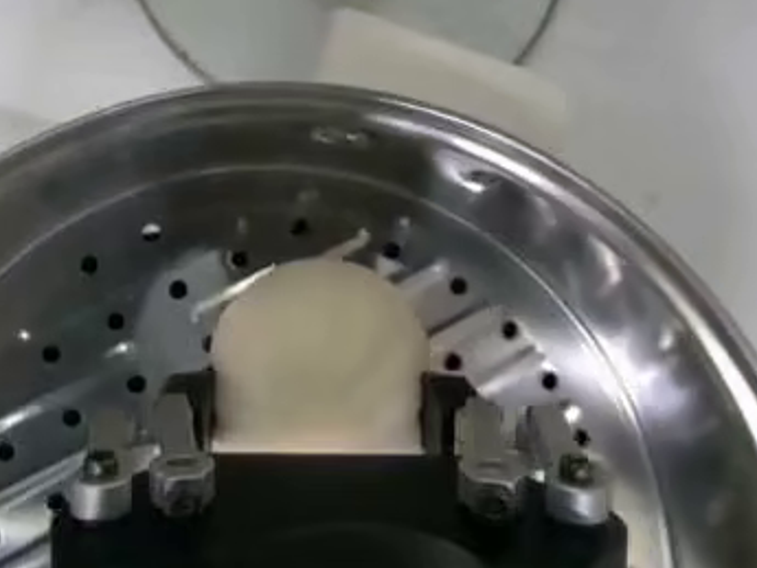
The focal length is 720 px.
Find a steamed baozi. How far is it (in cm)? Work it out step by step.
Pixel: (312, 358)
Edge pixels: (211, 355), (428, 355)
Size in pixels = 428 - 211 = 217 px
Real size ≈ 6.9 cm
Distance = focal length × real size / size in pixels = 720 × 6.9 / 217 = 22.9 cm
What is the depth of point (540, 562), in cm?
13.3
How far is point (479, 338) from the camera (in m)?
0.258
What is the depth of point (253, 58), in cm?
42.5
